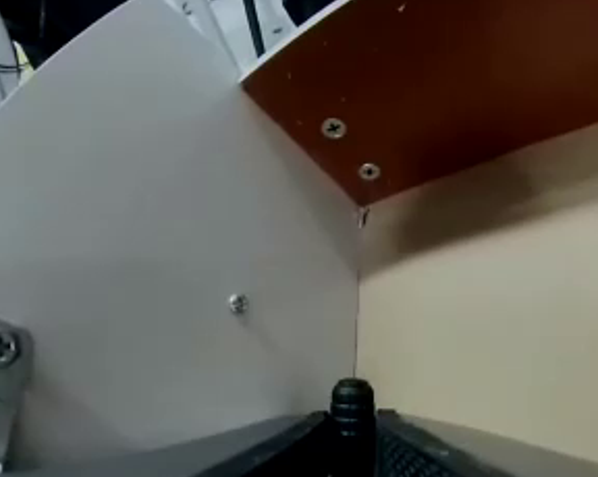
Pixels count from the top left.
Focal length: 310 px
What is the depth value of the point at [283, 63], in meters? Approximately 0.127 meters.
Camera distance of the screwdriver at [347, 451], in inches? Roughly 3.7 inches.
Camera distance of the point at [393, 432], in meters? Its depth is about 0.077 meters.
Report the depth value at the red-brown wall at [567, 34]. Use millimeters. 82 millimeters or so.
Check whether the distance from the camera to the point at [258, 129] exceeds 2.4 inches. Yes.
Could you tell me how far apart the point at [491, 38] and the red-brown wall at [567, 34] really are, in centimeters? About 3.2 centimeters, straight-line.
